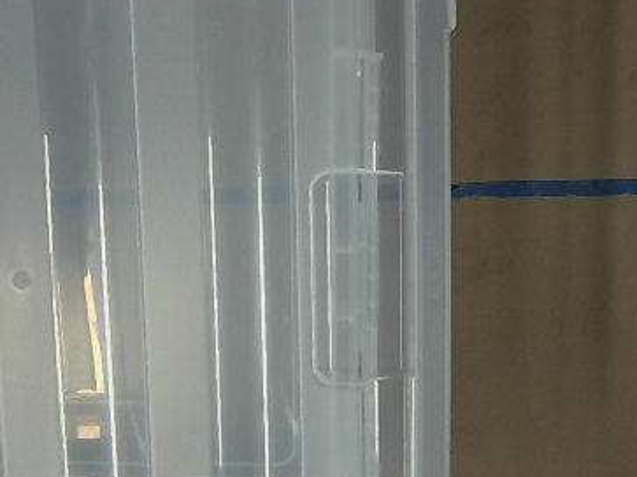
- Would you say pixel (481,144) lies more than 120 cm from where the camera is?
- No
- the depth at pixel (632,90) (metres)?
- 0.469 m
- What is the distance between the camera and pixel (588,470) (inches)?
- 20.1 in
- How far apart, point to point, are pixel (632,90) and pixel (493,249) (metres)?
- 0.128 m
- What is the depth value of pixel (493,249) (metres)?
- 0.493 m
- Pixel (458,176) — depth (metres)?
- 0.489 m
